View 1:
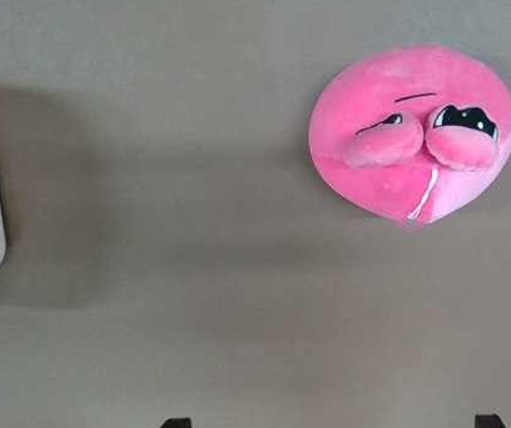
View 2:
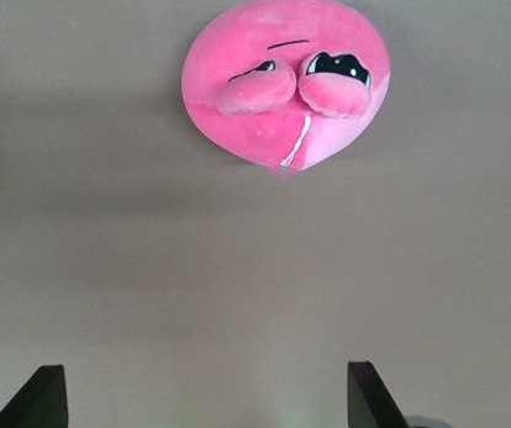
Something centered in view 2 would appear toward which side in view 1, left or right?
Right
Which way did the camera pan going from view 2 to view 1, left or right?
Left
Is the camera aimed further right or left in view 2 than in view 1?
Right
